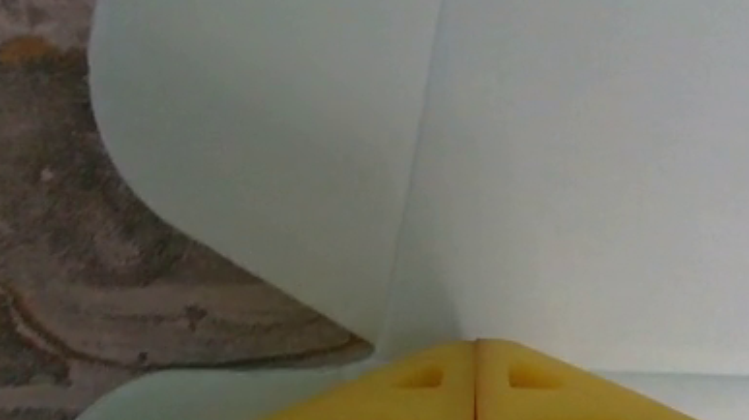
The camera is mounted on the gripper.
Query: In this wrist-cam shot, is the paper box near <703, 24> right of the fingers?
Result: Yes
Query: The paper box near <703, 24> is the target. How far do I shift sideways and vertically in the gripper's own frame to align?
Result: 1.3 in right, 1.4 in up
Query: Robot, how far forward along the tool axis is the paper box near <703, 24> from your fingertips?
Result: 1.4 in
